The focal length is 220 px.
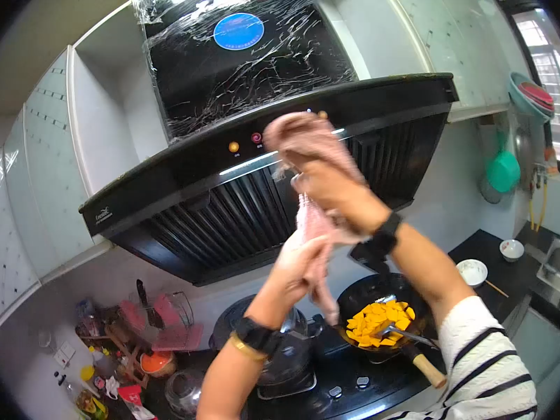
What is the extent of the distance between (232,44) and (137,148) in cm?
63.0

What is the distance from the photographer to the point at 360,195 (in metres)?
0.296

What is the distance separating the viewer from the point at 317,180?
305 mm

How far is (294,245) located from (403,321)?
63.5 centimetres

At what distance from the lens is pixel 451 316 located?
0.168 meters

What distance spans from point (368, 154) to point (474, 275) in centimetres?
81.5

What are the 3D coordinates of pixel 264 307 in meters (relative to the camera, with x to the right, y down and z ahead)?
(-0.020, 0.122, 0.249)

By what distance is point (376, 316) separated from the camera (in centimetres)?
69.0

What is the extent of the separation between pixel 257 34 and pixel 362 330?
903 millimetres

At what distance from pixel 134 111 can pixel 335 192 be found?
80.9 centimetres

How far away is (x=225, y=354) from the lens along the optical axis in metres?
0.220

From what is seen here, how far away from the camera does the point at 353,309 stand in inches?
28.13

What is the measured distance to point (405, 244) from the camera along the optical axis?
24.6 cm

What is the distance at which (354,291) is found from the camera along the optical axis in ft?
2.312

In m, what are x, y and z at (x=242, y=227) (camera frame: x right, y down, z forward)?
(-0.107, 0.050, 0.600)

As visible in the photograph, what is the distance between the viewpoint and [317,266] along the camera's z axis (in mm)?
275

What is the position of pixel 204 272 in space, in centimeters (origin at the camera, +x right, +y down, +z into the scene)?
(-26.9, 22.1, 71.3)
